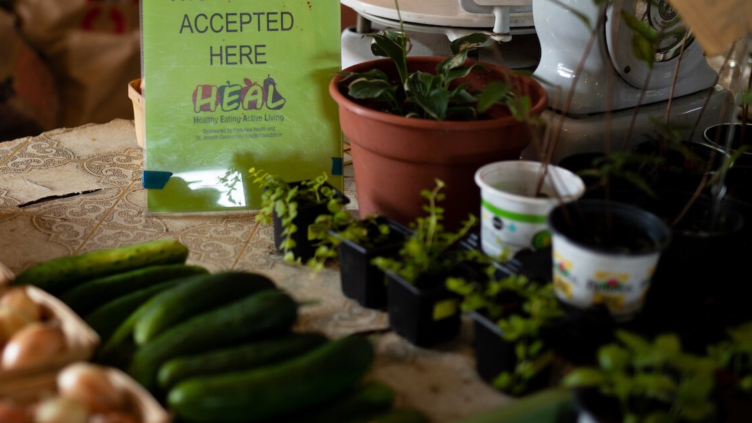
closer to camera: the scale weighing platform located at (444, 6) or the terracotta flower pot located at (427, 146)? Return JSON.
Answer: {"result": "terracotta flower pot"}
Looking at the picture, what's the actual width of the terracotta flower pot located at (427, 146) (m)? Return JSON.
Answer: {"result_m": 0.19}
